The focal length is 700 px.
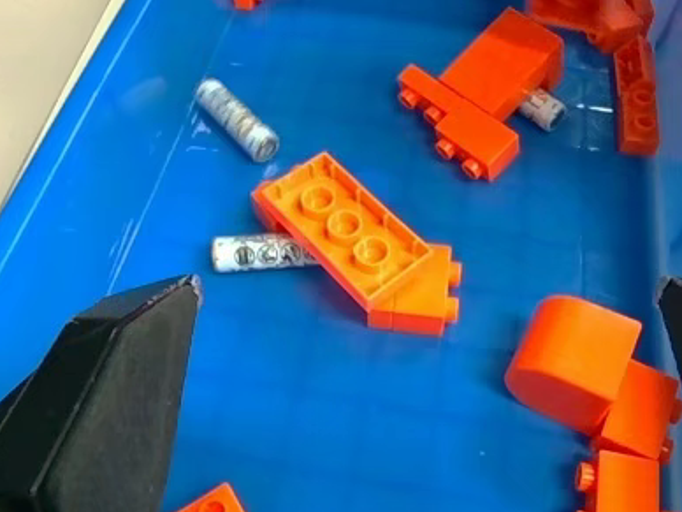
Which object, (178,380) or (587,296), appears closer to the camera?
(178,380)

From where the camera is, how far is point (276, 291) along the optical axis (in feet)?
0.809

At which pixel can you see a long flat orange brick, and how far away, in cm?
(355, 240), 23.0 cm

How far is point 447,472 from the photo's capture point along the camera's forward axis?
20.8 cm

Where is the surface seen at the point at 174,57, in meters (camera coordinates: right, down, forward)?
(-0.066, -0.079, 0.282)

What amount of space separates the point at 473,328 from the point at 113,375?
0.177 m

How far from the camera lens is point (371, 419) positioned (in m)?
0.219

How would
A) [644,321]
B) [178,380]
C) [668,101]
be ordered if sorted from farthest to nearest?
[668,101] → [644,321] → [178,380]

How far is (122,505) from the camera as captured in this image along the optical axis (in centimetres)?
7.3

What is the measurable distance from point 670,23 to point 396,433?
203mm

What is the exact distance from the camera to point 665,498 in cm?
19.4

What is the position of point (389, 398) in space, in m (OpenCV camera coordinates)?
(0.016, 0.046, 0.223)

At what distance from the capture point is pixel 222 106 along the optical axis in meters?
0.286

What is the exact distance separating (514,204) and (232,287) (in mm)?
110

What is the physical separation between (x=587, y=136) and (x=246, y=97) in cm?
14.4

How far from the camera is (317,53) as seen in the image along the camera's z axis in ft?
1.037

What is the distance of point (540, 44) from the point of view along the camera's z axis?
0.915 feet

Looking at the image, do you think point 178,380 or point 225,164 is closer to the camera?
point 178,380
